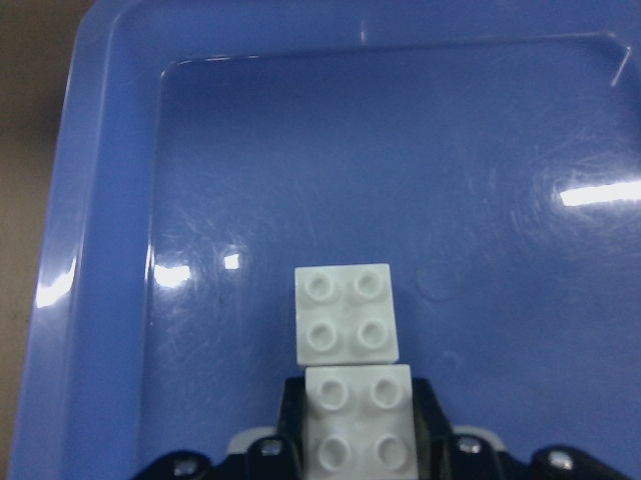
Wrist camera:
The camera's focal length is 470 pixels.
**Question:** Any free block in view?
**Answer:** Yes.

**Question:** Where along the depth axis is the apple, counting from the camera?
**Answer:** There isn't an apple in this view.

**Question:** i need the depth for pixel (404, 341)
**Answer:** 16.8cm.

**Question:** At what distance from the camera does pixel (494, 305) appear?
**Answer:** 17.2cm.

